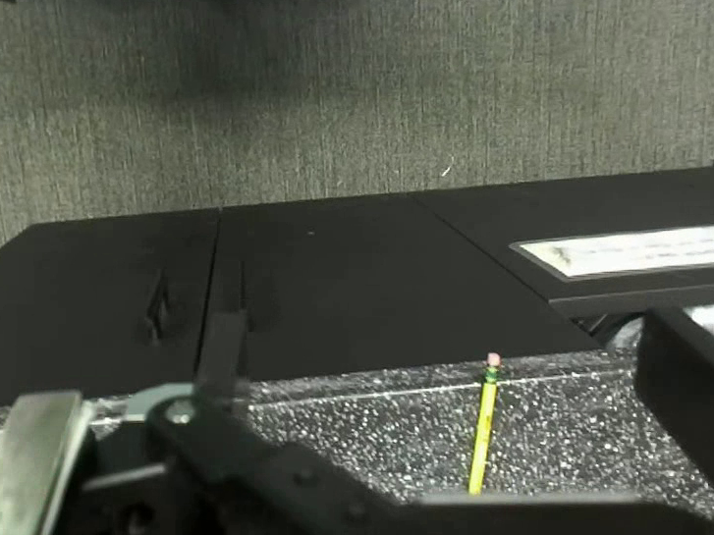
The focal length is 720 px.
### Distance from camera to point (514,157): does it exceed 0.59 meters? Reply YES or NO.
YES

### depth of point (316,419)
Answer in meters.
0.476 meters

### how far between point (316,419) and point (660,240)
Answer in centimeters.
56.7 centimeters

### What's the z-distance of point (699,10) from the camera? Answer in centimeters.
135.6 centimeters

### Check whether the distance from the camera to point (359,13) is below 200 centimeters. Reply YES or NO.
YES

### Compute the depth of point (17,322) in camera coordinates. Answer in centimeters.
67.8 centimeters

